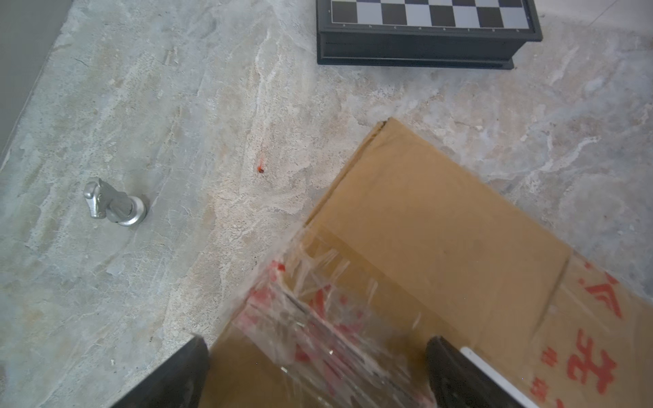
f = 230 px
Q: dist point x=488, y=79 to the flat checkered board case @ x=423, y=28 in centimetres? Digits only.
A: 10.9
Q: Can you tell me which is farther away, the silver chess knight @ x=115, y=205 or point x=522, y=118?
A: point x=522, y=118
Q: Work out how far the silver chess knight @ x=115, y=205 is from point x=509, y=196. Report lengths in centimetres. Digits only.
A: 40.0
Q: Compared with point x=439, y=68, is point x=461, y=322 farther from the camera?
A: Nope
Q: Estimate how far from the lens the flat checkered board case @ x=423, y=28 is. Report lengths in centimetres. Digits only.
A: 24.7
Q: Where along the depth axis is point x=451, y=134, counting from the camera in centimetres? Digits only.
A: 26.6
